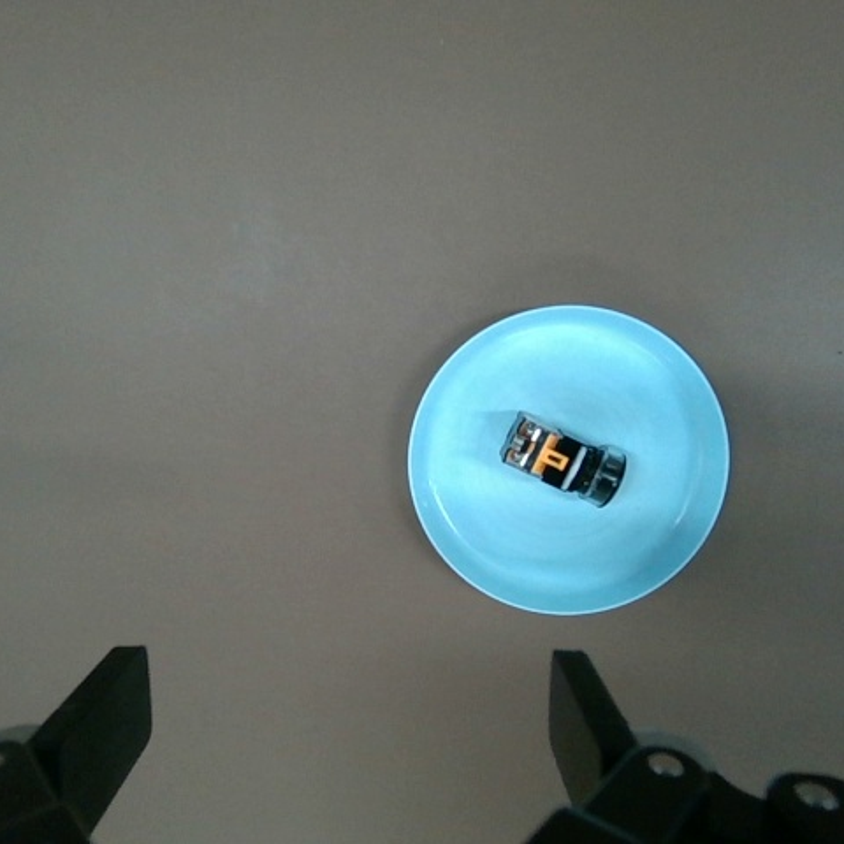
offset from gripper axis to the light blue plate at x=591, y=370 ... 5.1 inches right / 3.0 inches up.
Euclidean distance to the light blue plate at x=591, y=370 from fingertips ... 11.4 inches.
